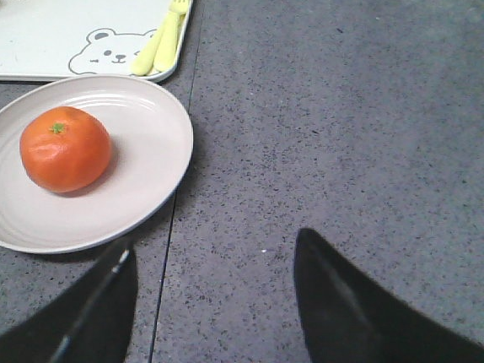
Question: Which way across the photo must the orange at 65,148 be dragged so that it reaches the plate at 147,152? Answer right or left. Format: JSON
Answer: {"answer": "right"}

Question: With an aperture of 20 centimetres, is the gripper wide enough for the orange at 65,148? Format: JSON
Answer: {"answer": true}

